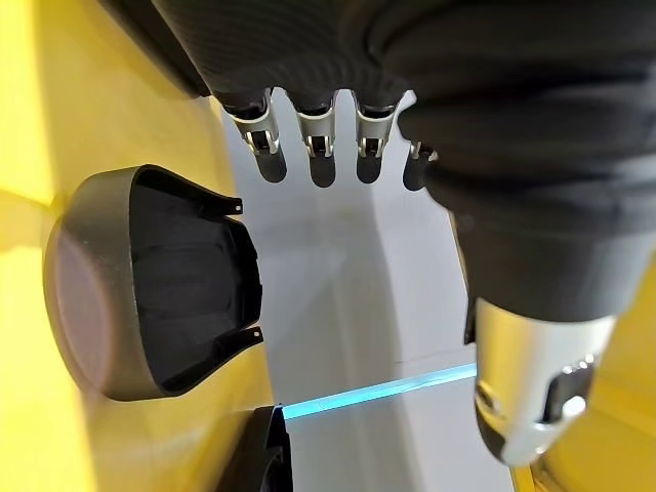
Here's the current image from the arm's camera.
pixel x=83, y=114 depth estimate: 21 cm
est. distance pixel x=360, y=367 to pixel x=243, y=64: 70 cm
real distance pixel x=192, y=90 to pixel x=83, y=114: 24 cm
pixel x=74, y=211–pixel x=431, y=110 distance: 18 cm
